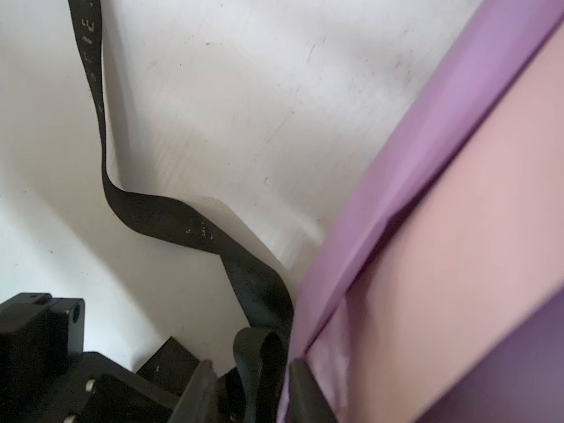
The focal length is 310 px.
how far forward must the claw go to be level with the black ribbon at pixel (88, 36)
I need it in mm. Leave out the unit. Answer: 155
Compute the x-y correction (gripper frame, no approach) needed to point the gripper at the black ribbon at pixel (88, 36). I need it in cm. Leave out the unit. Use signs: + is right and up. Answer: -10.0, 8.6
